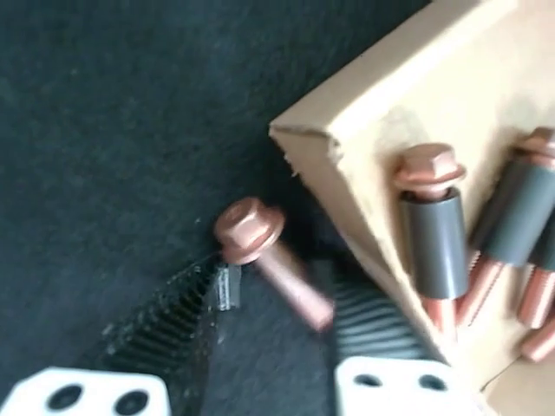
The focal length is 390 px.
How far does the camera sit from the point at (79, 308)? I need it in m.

About 0.123 metres.

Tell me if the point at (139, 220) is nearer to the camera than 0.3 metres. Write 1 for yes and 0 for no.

1

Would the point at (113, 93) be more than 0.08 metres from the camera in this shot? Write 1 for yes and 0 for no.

1

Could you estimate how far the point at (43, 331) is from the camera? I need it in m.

About 0.122 metres.

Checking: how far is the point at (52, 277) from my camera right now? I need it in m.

About 0.119 metres.

